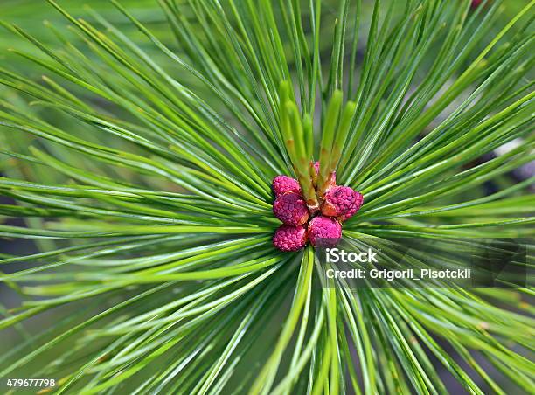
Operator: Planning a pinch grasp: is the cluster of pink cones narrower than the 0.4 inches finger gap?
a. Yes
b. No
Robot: b
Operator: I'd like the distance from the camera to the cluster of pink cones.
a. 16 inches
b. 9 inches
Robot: b
